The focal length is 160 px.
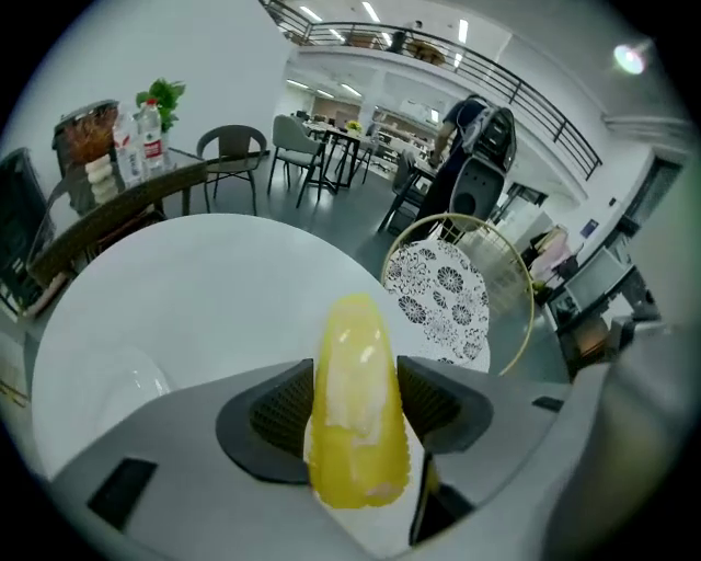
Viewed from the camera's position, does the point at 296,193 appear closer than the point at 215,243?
No

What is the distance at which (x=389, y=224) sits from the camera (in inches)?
70.78

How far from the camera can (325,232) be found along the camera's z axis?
1430 millimetres

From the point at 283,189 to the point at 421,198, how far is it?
154.7cm

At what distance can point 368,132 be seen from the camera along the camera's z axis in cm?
308.6

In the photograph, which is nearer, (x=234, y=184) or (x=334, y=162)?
(x=234, y=184)

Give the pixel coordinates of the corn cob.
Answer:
(356, 422)

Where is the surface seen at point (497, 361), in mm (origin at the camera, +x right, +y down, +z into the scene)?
(1345, 765, 1160)

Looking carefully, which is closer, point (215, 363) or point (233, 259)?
point (215, 363)

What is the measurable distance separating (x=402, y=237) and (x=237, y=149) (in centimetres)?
158.2

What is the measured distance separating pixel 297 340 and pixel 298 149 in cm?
158.2

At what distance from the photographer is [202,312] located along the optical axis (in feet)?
0.419

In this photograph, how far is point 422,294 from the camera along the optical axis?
0.482 metres

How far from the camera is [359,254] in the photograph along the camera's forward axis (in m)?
1.388

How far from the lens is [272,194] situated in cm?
155.7

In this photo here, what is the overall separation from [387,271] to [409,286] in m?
0.081

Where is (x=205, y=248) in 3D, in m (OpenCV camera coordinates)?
(-0.192, -0.040, 0.171)

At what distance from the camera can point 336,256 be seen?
0.237 m
